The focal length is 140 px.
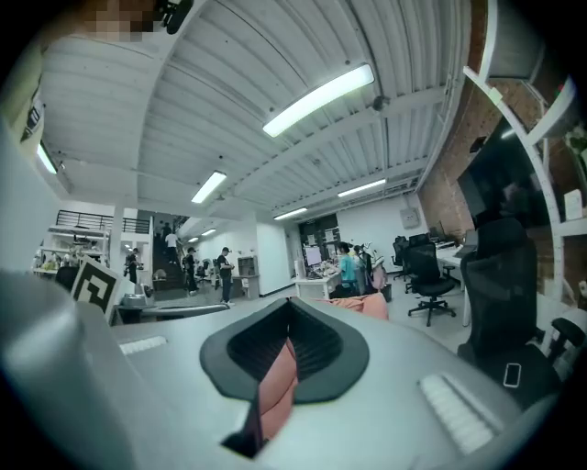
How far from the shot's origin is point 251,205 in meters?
4.351

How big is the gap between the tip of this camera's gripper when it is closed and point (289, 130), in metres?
2.268

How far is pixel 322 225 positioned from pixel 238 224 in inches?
123.93

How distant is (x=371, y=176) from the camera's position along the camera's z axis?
3.172m

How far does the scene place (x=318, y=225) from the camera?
17.505 feet

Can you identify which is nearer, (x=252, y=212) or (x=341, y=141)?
(x=341, y=141)

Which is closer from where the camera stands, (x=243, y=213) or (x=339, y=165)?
(x=339, y=165)

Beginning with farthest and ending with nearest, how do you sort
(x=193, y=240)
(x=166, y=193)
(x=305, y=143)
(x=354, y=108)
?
(x=193, y=240) > (x=166, y=193) > (x=305, y=143) > (x=354, y=108)

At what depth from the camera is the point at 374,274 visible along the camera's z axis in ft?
5.992

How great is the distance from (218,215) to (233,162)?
102.24 inches

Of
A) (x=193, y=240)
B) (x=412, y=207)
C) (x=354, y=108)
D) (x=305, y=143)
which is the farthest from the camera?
(x=193, y=240)

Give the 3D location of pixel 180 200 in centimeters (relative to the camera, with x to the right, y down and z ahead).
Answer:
(-304.7, -85.1, 321.9)

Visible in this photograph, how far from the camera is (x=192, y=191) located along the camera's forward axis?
2.939 metres

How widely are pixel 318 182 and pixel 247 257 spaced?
321.9cm

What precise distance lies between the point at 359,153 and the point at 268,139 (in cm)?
181.2

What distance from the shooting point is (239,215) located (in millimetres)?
4933

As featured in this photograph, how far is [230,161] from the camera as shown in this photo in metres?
2.246

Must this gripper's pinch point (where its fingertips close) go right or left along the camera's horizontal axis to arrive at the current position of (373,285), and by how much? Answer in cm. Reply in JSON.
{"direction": "right", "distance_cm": 124.0}

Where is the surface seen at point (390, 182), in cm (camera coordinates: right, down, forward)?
(293.1, -144.1, 344.4)

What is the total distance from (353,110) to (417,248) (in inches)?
89.09

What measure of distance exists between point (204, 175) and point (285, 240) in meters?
3.782

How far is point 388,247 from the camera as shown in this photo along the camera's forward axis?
4.141 meters

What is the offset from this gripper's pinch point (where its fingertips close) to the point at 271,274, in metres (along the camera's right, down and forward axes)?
(-0.621, 1.404, 4.494)

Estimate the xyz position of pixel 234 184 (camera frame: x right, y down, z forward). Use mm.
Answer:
(-1303, -1101, 3020)

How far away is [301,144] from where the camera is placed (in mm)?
2003

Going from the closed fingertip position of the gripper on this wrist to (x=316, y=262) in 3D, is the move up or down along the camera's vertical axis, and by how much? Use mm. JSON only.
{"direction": "down", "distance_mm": 579}

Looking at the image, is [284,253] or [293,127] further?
[284,253]
